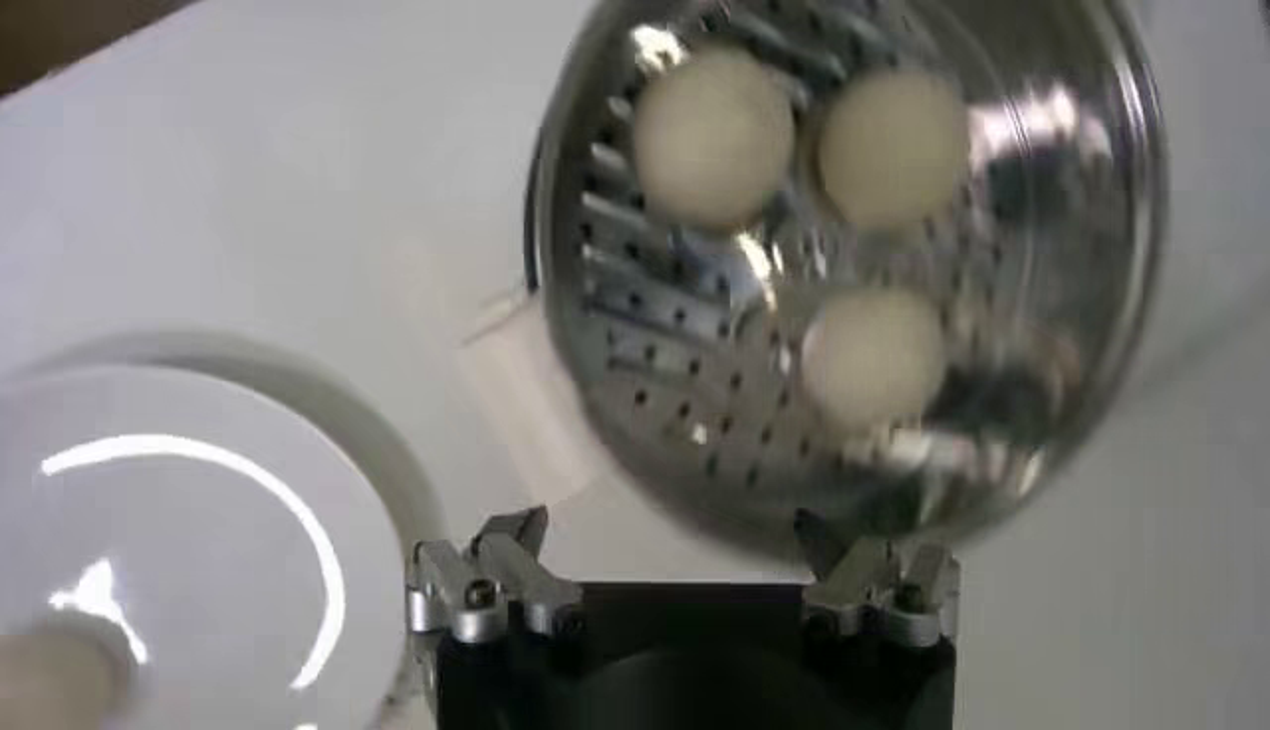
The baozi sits 12.6 inches from the camera.
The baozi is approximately 2.9 inches in width.
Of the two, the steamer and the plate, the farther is the plate.
